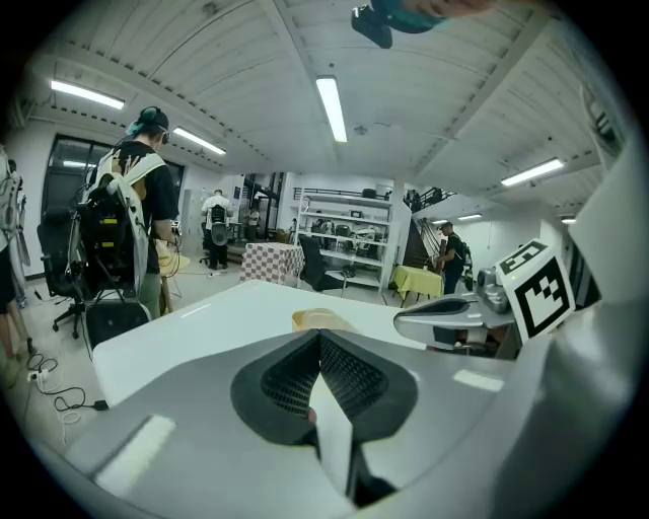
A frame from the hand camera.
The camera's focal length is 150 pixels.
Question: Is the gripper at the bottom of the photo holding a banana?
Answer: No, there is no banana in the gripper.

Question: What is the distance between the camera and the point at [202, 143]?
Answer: approx. 2.0 m

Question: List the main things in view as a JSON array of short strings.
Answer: ["gripper", "white table", "people", "office chairs", "shelving unit", "table with checkered cloth", "table with yellow-green cloth", "black and white square marker", "ceiling lights", "cables"]

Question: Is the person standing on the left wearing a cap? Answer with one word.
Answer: Yes

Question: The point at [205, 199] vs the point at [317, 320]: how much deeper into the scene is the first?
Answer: approx. 2.9 m

